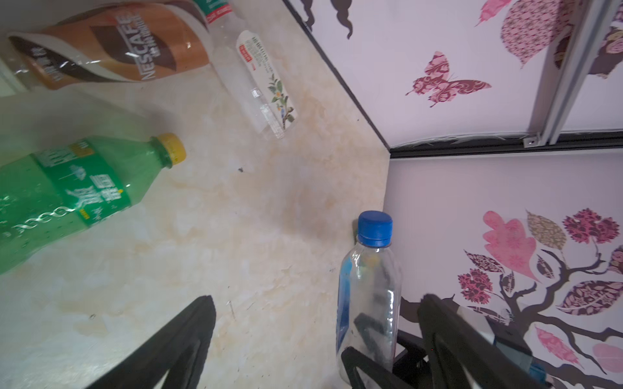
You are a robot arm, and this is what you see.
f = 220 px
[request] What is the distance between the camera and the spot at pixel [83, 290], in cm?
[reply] Approx. 20.0cm.
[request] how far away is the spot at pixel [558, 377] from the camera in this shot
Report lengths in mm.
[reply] Approx. 485mm.
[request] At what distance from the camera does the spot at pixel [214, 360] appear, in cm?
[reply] Approx. 29.9cm.
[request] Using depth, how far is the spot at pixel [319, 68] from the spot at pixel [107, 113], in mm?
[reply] Approx. 373mm.
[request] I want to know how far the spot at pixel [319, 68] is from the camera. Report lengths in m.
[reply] Approx. 0.468m.
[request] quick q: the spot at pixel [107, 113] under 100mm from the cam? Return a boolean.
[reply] False
